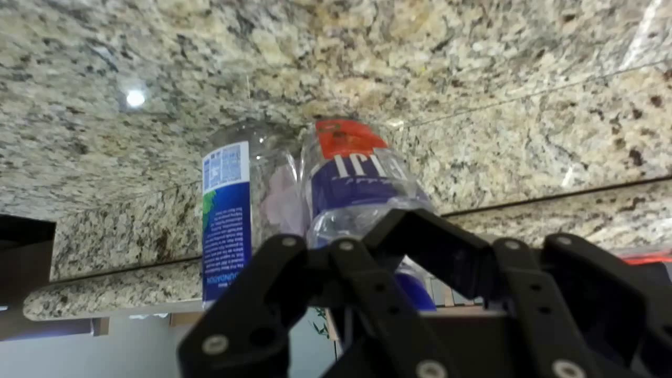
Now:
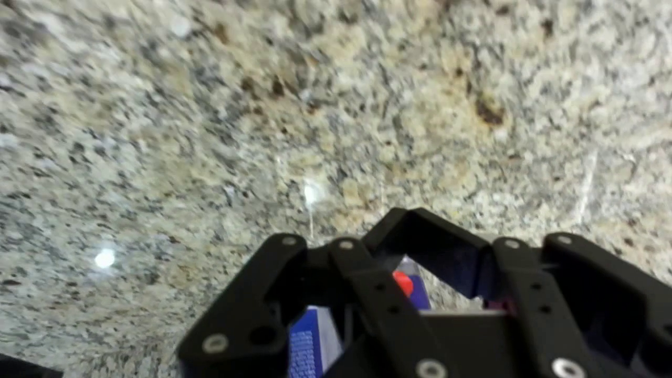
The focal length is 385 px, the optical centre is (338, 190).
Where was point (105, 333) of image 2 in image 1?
[73, 195]
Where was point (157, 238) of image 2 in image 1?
[52, 108]
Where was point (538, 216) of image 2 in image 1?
[538, 67]
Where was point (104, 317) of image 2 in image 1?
[59, 182]
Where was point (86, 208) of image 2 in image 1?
out of view
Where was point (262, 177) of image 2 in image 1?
[134, 30]
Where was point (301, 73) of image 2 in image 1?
out of view
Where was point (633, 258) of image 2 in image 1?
[653, 122]
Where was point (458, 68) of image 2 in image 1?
out of view
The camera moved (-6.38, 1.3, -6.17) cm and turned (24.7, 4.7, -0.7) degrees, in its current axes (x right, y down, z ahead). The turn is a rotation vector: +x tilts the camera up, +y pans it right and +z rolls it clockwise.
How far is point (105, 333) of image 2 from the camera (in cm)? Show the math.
In image 1: (73, 195)
Lens distortion: small
With the camera's turn undone = (73, 195) rotated by (-24.7, -4.7, 0.7) degrees = (-11, 376)
Parallax in x = -11 - 105 = -116 px
Pixels from centre = -11 - 338 = -349 px
Depth = (focal length * move right - pixels from centre * move ahead) / parallax = (385 * (-6.38) - (-349) * (-6.17)) / (-116) = (-2456.3 - 2153.33) / (-116) = -4609.63 / (-116) = 39.7 cm
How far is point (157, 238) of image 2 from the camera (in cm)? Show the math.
In image 1: (52, 108)
Lens distortion: small
With the camera's turn undone = (52, 108) rotated by (-24.7, -4.7, 0.7) degrees = (0, 273)
Parallax in x = 0 - 157 = -157 px
Pixels from centre = 0 - 338 = -338 px
Depth = (focal length * move right - pixels from centre * move ahead) / parallax = (385 * (-6.38) - (-338) * (-6.17)) / (-157) = (-2456.3 - 2085.46) / (-157) = -4541.76 / (-157) = 28.9 cm
